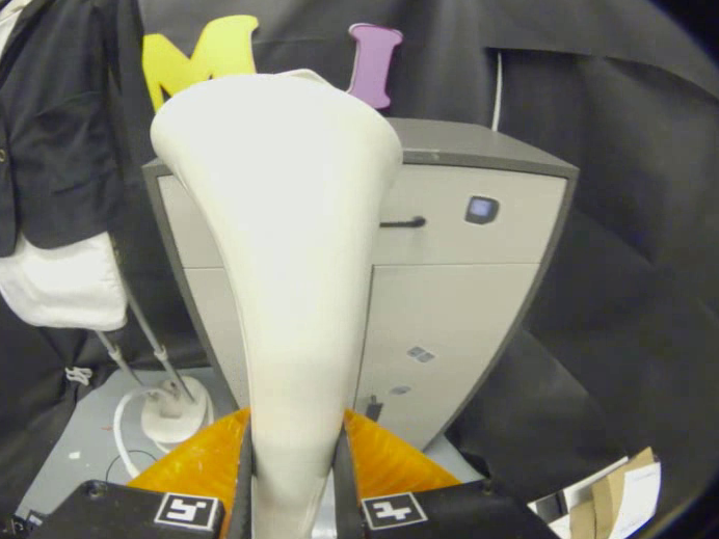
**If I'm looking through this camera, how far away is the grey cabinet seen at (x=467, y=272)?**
approximately 0.428 m

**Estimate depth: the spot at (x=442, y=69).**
approximately 0.702 m

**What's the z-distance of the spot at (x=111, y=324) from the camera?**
approximately 0.444 m

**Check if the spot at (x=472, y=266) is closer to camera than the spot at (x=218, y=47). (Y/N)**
Y

